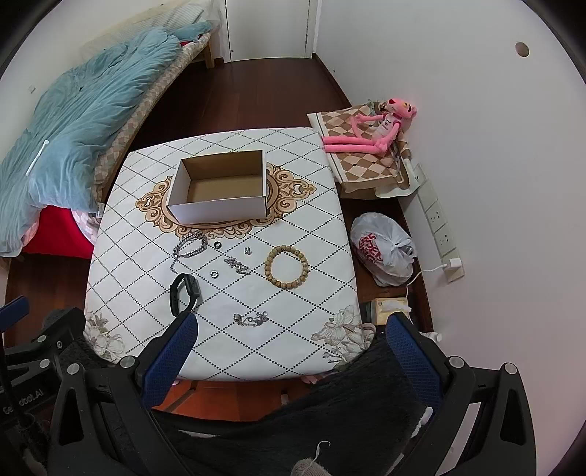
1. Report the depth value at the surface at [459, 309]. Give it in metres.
Depth: 0.564 metres.
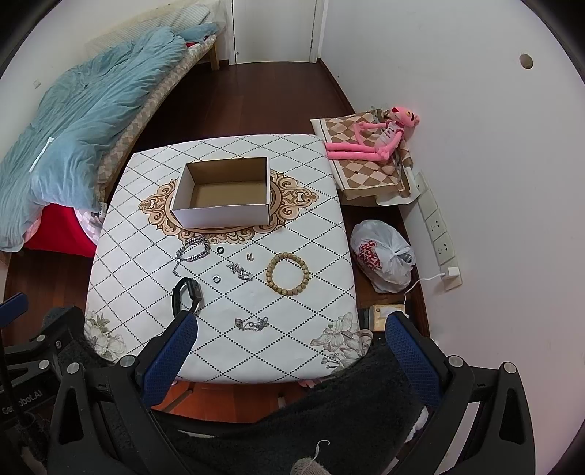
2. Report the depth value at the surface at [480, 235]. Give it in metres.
Depth: 0.470 metres.
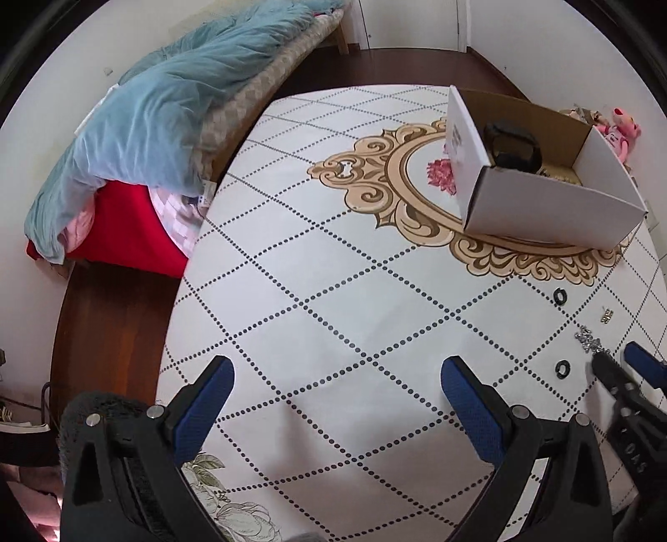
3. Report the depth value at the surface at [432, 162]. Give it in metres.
Depth: 0.219 metres.
